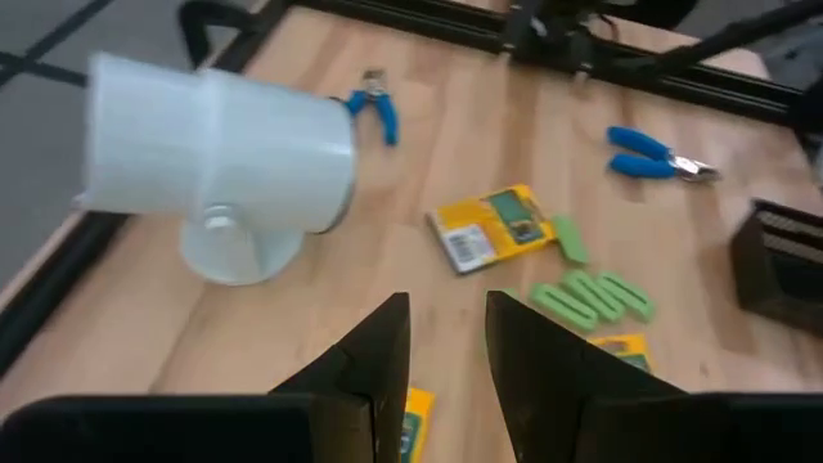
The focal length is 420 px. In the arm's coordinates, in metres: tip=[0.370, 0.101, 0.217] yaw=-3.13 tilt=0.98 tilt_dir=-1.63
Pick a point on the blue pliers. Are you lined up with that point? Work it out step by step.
Blue pliers: at (373, 94)
Spot straight below the gripper: (397, 453)
Gap right in the image ≈ -0.038 m
Gap up in the image ≈ 0.369 m
Image right, in the arm's axes = (cos(yaw), sin(yaw)) = (cos(-3.13), sin(-3.13)) = (-1.000, -0.012)
Image up, in the arm's axes = (-sin(yaw), cos(yaw)) = (0.012, -1.000)
Move = gap right · image right + gap up · image up = -0.038 · (-1.000, -0.012) + 0.369 · (0.012, -1.000) = (0.042, -0.369) m
Goal = tip + move = (0.370, 0.101) + (0.042, -0.369) = (0.412, -0.268) m
Distance to move = √(0.042² + (-0.369)²) = 0.371 m
Lined up (within 0.02 m)? 0.371 ≥ 0.02, so no
